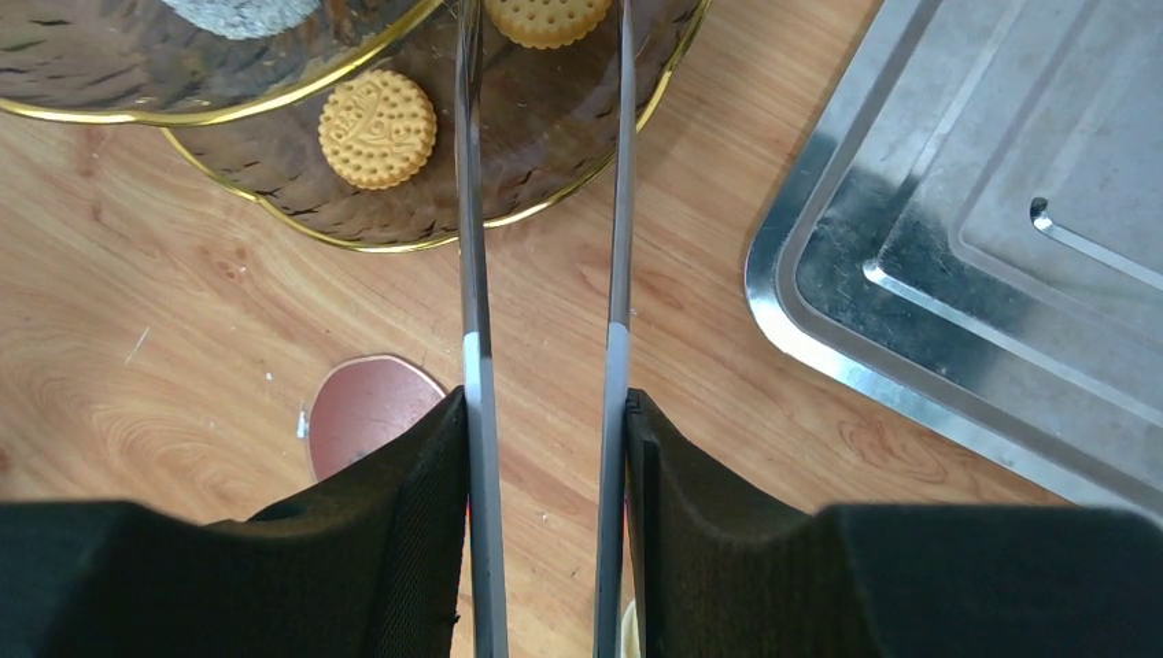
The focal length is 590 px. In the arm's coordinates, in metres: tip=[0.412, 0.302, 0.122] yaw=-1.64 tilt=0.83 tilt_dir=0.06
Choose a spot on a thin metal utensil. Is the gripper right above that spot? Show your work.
Thin metal utensil: pixel (477, 396)
Where the gripper would land: (597, 359)
Offset right in the picture ≈ -0.013 m
Offset up in the picture ≈ 0.005 m (measured parallel to the ground, though from here the point appears below the landing spot)
Picture right, in the arm's axes = (cos(yaw), sin(yaw)) = (cos(-1.64), sin(-1.64)) = (-0.069, -0.998)
Picture up, in the arm's axes = (-sin(yaw), cos(yaw)) = (0.998, -0.069)
Move = offset right × picture right + offset up × picture up = -0.013 × (-0.069, -0.998) + 0.005 × (0.998, -0.069) = (0.006, 0.013) m
Target = tip + move = (0.412, 0.302) + (0.006, 0.013) = (0.418, 0.315) m
Length of the move = √(0.006² + 0.013²) = 0.014 m
Lined up (within 0.02 m)? 0.014 < 0.02, so yes
